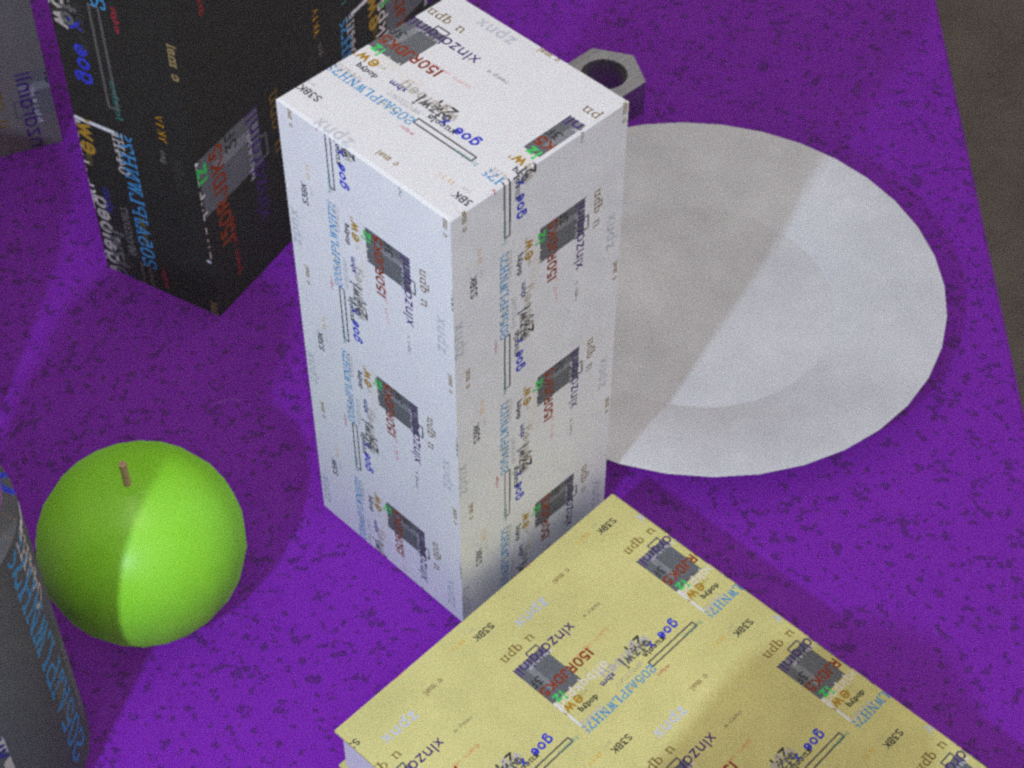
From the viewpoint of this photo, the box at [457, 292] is 51.7 centimetres away.
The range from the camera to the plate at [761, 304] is 73.1 centimetres.
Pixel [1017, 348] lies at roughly 191.6 centimetres from the camera.
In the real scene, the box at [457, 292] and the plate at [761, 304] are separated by 24.2 centimetres, point to point.
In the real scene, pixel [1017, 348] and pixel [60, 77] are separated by 130.9 centimetres, point to point.
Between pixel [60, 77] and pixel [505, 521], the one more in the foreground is pixel [505, 521].
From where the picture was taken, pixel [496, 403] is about 56.8 centimetres away.
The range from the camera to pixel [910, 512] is 66.8 centimetres.
